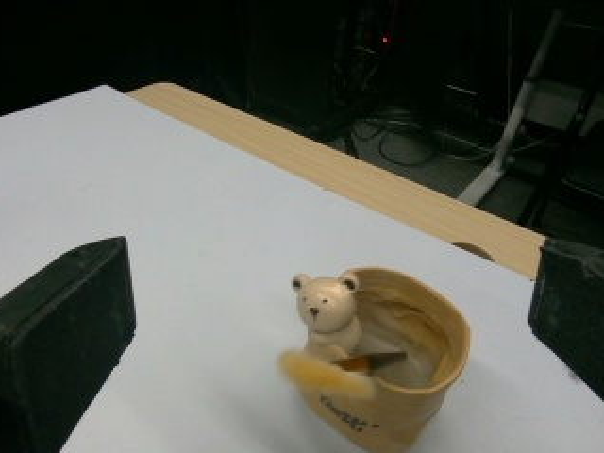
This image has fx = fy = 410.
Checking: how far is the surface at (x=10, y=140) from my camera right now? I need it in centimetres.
Somewhere near 46.6 cm.
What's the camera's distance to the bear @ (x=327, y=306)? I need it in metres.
It's 0.182 m away.
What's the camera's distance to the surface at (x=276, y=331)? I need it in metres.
Estimated at 0.288 m.
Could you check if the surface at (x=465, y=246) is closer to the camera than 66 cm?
Yes.
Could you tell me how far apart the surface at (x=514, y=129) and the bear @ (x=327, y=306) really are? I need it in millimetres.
My estimate is 1528 mm.
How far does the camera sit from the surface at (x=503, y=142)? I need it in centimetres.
Somewhere near 151.8 cm.
